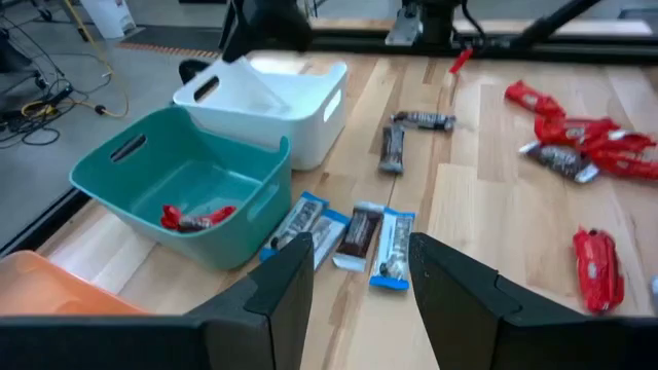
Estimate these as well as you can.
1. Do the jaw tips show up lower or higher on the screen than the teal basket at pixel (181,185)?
Lower
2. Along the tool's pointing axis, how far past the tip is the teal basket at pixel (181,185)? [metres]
0.289 meters
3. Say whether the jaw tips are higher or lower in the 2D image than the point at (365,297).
Higher
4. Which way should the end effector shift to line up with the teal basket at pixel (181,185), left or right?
Left
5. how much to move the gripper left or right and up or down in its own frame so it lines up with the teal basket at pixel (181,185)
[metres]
Left: 0.197 meters and down: 0.081 meters
